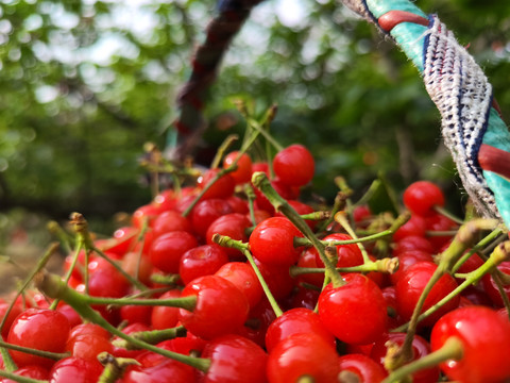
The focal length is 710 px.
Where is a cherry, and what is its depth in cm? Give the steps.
Location: (295, 327)
Opposite edges: (267, 331), (323, 325)
Apparent size = sqrt((323 - 267)**2 + (331 - 325)**2) = 56 px
Physical size ~ 1.5 cm
Depth = focal length * physical size / apparent size = 710 * 1.5 / 56 = 19.0 cm
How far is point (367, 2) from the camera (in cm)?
23.6
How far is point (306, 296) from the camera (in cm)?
22.9
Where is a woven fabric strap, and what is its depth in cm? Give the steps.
Location: (459, 107)
Opposite edges: (436, 16), (487, 214)
Apparent size = sqrt((487 - 436)**2 + (214 - 16)**2) = 204 px
Physical size ~ 5.8 cm
Depth = focal length * physical size / apparent size = 710 * 5.8 / 204 = 20.2 cm
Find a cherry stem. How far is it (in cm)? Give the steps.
Location: (95, 317)
Opposite edges: (35, 279), (205, 370)
Apparent size = sqrt((205 - 35)**2 + (370 - 279)**2) = 193 px
Physical size ~ 4.5 cm
Depth = focal length * physical size / apparent size = 710 * 4.5 / 193 = 16.6 cm
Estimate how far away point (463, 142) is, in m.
0.197
